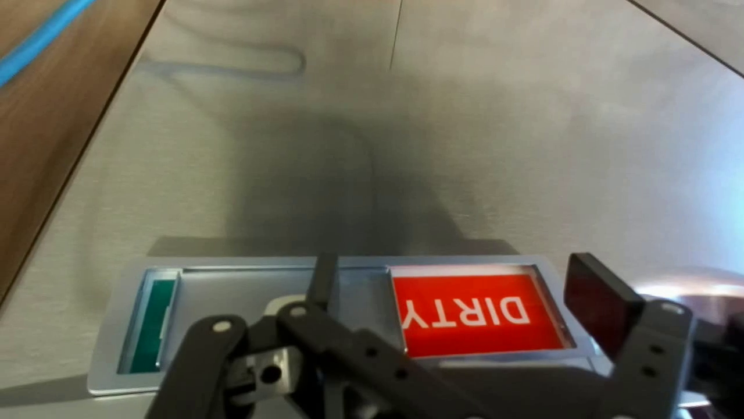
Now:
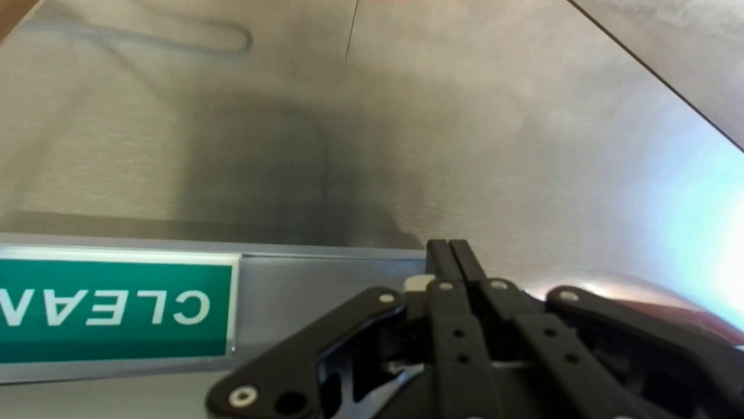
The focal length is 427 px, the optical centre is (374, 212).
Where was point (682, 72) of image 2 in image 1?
[740, 54]
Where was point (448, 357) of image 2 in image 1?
on the gripper
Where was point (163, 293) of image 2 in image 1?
hidden
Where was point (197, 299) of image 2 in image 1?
hidden
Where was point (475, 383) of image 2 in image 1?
on the gripper
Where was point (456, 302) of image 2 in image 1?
on the gripper
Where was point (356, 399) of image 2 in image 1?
on the gripper
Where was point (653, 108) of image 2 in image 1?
[710, 94]
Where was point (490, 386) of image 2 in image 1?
on the gripper
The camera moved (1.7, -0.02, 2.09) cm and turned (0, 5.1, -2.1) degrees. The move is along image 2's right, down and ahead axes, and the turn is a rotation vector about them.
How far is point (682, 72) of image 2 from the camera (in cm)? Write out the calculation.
Match in image 1: (740, 54)
Lens distortion: small
Corrected for the turn = (740, 54) rotated by (0, -5.1, 2.1) degrees = (684, 77)
Shift in y = 77 - 72 = 5 px, too small to triangulate
Depth by eye ≈ 55.7 cm
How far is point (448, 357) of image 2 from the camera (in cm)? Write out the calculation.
Match in image 1: it moves with the camera, so can't triangulate
Depth by eye ≈ 8.9 cm
